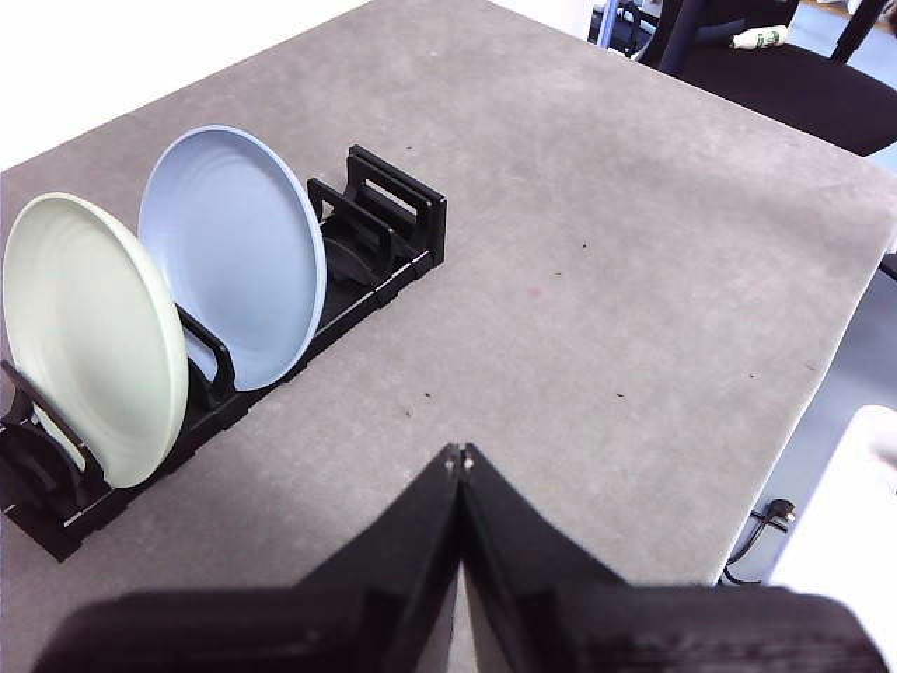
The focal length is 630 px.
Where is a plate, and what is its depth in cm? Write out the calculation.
Location: (229, 227)
Edge pixels: (172, 144), (306, 345)
Apparent size = √((306 − 172)² + (345 − 144)²) = 242 px
Actual size ≈ 18.7 cm
Distance from the camera = focal length × actual size / apparent size = 630 × 18.7 / 242 = 48.7 cm
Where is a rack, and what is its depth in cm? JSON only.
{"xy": [394, 206], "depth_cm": 61.7}
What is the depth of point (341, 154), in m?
0.729
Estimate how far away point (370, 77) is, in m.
0.834
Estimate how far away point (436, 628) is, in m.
0.101
